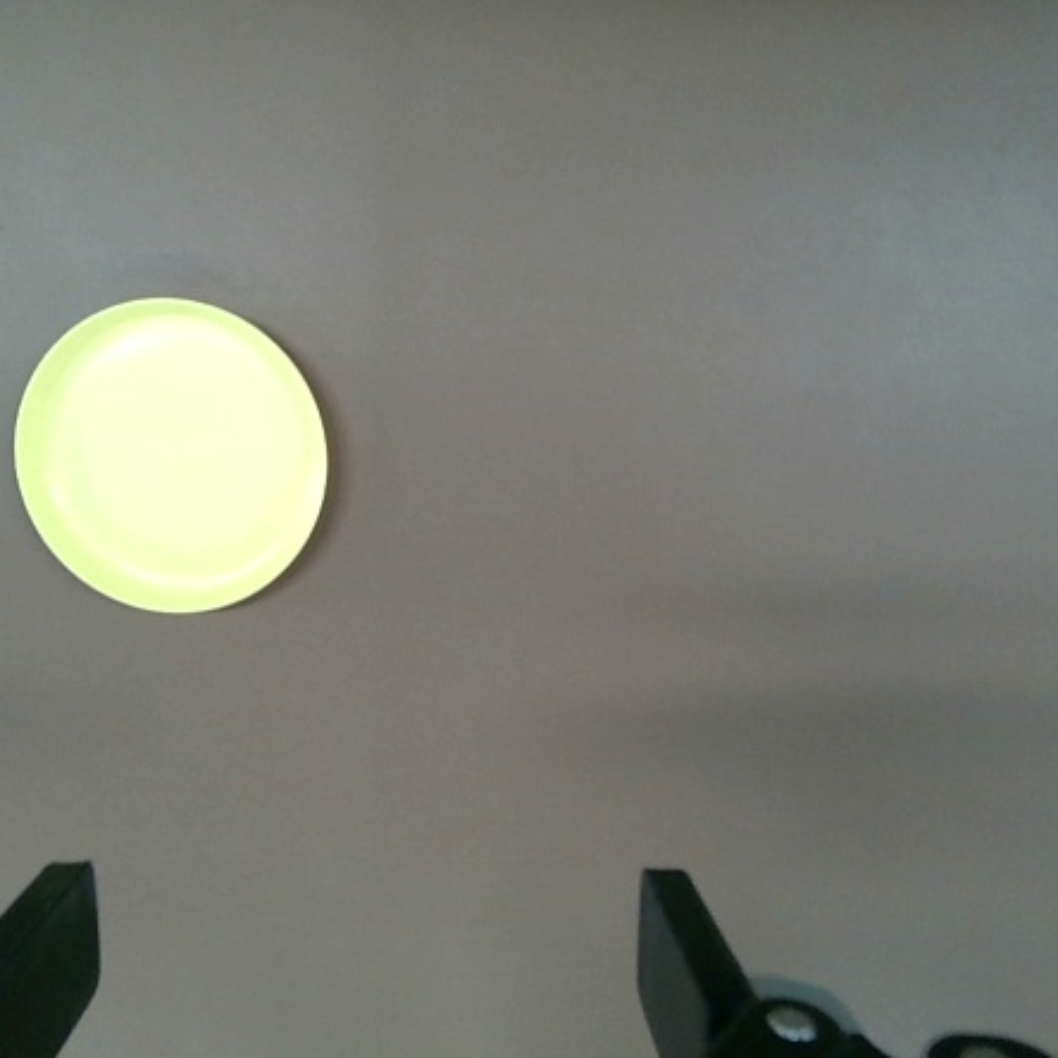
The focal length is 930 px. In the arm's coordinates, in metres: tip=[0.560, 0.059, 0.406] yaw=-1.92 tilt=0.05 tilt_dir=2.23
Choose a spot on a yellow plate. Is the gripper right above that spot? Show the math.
Yellow plate: pixel (172, 444)
Where the gripper would land: (431, 552)
Offset right in the picture ~ -0.154 m
Offset up in the picture ~ 0.067 m
Picture right, in the arm's axes = (cos(yaw), sin(yaw)) = (cos(-1.92), sin(-1.92)) = (-0.342, -0.940)
Picture up, in the arm's axes = (-sin(yaw), cos(yaw)) = (0.940, -0.342)
Move = offset right * picture right + offset up * picture up = -0.154 * (-0.342, -0.940) + 0.067 * (0.940, -0.342) = (0.116, 0.122) m
New position = tip + move = (0.560, 0.059) + (0.116, 0.122) = (0.676, 0.181) m
Distance to move = sqrt(0.116**2 + 0.122**2) = 0.168 m
Lined up (within 0.02 m)? 0.168 >= 0.02, so no
